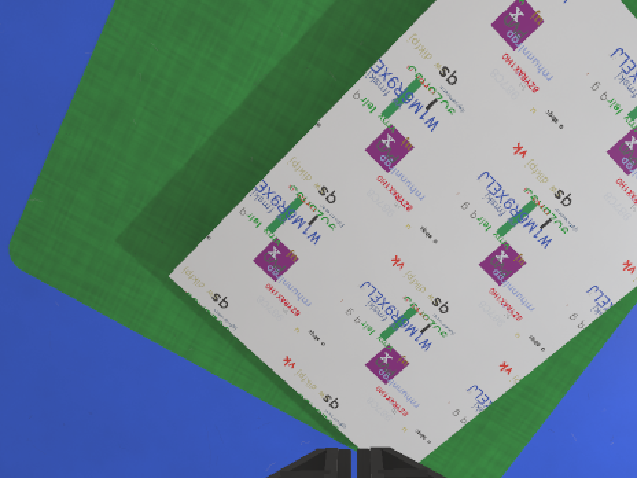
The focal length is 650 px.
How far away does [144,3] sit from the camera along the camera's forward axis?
0.319 meters

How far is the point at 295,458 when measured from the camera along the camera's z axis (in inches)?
15.02

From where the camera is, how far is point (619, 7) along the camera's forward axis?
26.7 cm

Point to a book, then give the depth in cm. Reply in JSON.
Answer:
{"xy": [471, 199], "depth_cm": 29.9}

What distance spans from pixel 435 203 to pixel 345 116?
2.31 inches

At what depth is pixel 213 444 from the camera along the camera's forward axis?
38.6 centimetres

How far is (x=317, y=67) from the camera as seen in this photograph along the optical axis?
31.7 centimetres

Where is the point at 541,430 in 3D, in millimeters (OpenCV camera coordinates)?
(126, 108, 357)

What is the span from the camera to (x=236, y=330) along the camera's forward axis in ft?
1.092

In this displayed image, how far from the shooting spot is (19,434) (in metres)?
0.400

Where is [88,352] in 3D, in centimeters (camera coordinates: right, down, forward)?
(-12.9, 6.4, 37.8)

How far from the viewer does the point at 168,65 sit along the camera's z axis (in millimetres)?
326
